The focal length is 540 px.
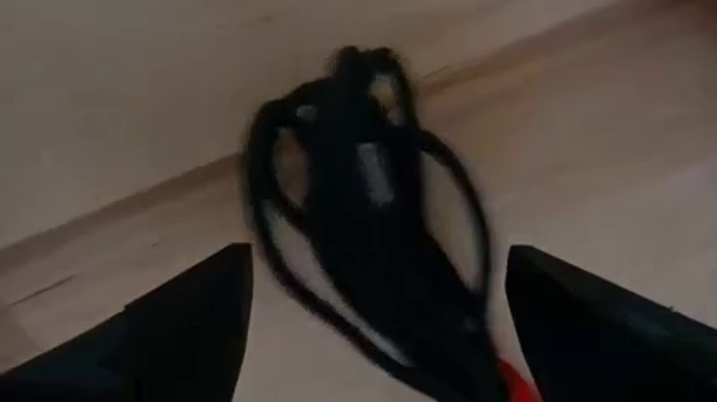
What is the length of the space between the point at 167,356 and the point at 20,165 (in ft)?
0.249

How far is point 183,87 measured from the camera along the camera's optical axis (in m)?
0.112

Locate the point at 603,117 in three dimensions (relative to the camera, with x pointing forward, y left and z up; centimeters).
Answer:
(12.7, -5.7, 2.0)

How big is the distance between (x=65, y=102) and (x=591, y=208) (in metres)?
0.125

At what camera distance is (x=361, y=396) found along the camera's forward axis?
0.152 meters

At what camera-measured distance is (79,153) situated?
0.377 ft

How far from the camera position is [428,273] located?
11.5cm

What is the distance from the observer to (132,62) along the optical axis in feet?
0.357

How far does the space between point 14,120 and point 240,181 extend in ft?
0.162

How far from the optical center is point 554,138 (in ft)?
0.420

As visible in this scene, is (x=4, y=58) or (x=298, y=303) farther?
(x=298, y=303)

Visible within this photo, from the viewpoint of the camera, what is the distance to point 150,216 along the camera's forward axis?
4.83 inches

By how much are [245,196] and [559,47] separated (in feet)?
0.256

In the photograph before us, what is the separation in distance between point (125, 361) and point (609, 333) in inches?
2.45

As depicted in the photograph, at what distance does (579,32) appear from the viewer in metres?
0.118

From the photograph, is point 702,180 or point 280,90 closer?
point 280,90

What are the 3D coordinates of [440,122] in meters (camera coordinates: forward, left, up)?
(0.123, -0.018, 0.018)

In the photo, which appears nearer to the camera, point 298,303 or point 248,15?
point 248,15

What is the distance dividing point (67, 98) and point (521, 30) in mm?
98

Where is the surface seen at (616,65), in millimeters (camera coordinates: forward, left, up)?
(122, -58, 31)

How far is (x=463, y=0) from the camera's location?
113 millimetres
